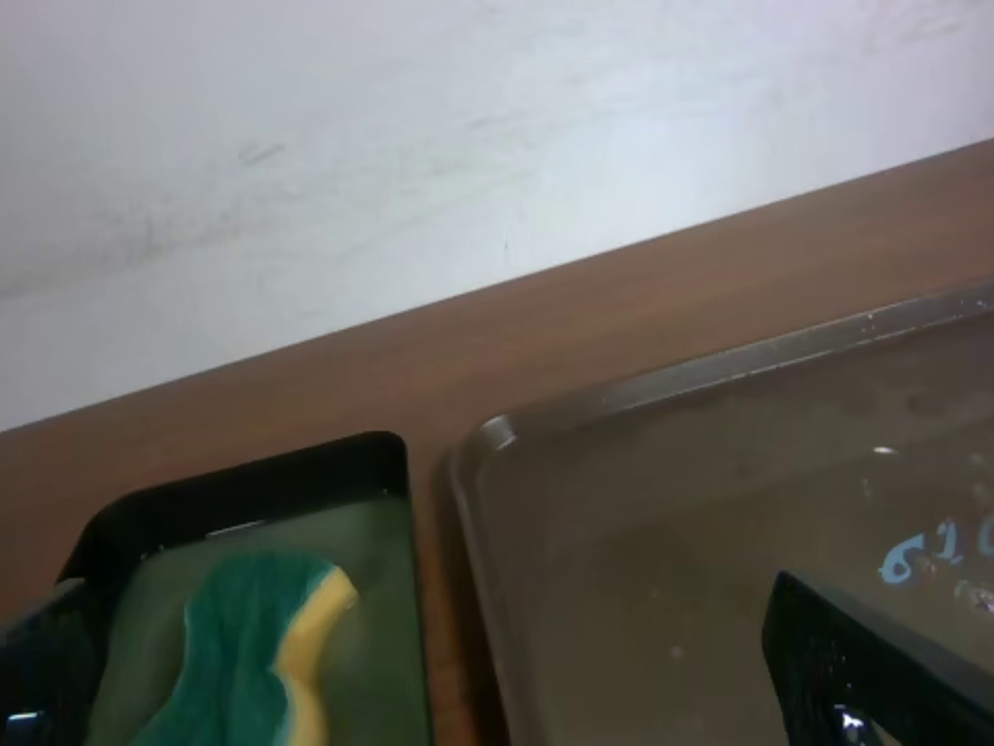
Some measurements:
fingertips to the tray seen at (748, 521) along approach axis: 18.2 cm
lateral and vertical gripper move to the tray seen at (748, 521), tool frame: 14.5 cm right and 12.8 cm down
